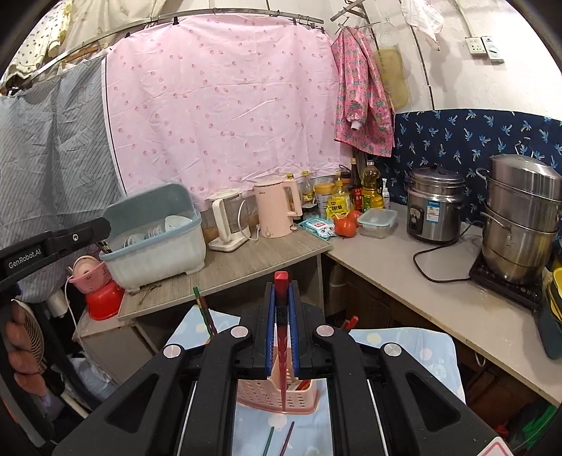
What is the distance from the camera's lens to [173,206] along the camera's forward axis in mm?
804

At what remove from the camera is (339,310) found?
3.500 feet

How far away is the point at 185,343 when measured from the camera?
497mm

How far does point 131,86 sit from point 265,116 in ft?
2.154

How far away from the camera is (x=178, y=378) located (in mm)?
56

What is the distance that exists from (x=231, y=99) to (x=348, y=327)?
974mm

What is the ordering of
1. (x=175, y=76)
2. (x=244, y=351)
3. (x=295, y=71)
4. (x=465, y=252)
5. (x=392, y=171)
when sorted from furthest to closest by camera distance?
(x=392, y=171) → (x=295, y=71) → (x=175, y=76) → (x=465, y=252) → (x=244, y=351)

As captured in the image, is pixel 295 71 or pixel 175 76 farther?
pixel 295 71

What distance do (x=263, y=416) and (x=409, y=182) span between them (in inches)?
34.59

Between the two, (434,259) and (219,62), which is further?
(219,62)

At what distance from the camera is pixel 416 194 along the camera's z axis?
687 millimetres

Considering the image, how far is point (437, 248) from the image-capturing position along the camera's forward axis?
0.665 m

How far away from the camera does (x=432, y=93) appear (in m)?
0.717

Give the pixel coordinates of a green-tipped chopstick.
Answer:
(197,293)

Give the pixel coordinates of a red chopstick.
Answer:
(281,336)

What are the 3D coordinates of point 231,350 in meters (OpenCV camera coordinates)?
(-0.018, 0.040, 0.068)

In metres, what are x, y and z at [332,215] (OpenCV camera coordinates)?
(0.230, -0.095, 0.992)

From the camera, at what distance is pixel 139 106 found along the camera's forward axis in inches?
25.54

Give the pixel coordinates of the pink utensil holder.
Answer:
(277, 392)

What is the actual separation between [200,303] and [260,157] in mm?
792
